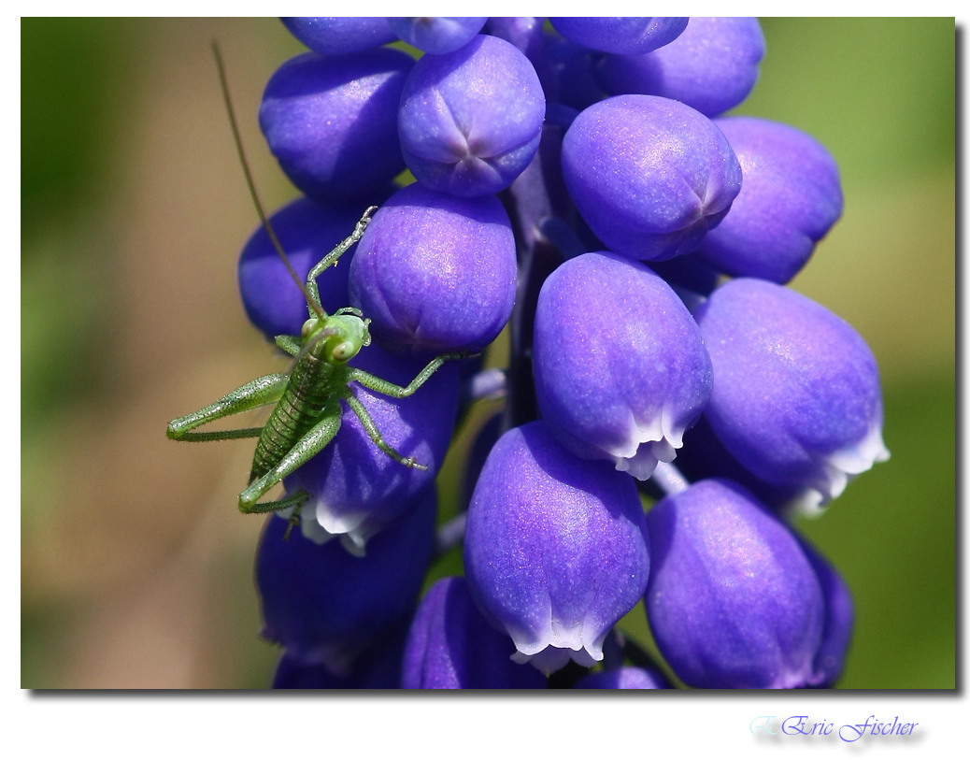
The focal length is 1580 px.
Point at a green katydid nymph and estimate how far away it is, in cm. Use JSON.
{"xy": [304, 380], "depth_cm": 4.1}
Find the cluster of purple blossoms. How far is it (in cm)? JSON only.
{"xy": [592, 362], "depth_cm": 3.6}
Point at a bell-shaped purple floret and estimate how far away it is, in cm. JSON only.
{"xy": [554, 549], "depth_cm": 3.6}
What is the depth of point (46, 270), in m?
0.058
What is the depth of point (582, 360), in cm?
3.6
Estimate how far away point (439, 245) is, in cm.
3.6
